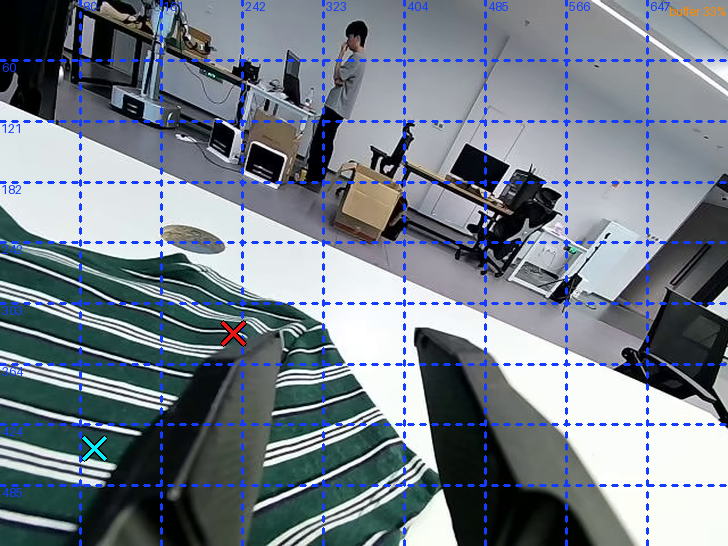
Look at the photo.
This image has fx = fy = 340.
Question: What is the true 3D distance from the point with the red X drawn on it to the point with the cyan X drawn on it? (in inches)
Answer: 4.8 in.

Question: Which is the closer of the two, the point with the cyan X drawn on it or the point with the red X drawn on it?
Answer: The point with the cyan X drawn on it.

